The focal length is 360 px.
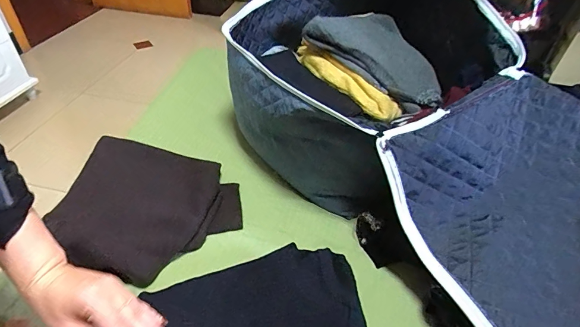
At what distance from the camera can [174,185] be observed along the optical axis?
667mm

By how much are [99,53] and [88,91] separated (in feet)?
1.055

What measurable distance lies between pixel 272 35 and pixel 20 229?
690 millimetres

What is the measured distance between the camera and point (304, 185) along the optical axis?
27.99 inches

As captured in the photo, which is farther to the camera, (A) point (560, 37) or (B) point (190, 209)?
(A) point (560, 37)

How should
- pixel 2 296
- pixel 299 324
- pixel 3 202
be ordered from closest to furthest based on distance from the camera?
pixel 3 202 → pixel 299 324 → pixel 2 296

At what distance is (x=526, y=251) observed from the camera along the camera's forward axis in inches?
20.42

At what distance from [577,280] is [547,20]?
7.579 feet

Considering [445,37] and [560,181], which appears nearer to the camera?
[560,181]

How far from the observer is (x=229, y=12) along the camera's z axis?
8.352 feet

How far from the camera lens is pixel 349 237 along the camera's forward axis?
0.646m

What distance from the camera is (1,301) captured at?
0.511 meters

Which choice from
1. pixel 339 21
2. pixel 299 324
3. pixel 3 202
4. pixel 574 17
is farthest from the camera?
pixel 574 17

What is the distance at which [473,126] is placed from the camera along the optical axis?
56.6cm

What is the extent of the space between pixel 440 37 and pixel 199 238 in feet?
2.697

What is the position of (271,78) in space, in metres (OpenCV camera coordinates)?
(-0.031, -0.143, 0.596)

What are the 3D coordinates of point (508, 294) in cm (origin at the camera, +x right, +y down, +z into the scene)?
(29.1, 17.4, 48.2)

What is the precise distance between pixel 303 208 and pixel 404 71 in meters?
0.435

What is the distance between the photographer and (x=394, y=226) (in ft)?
1.841

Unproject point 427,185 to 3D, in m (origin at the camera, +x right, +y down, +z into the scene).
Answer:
(0.207, 0.034, 0.543)

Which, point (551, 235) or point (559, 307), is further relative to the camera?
point (551, 235)

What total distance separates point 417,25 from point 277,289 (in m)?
0.862

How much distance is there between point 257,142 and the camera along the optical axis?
0.741 metres
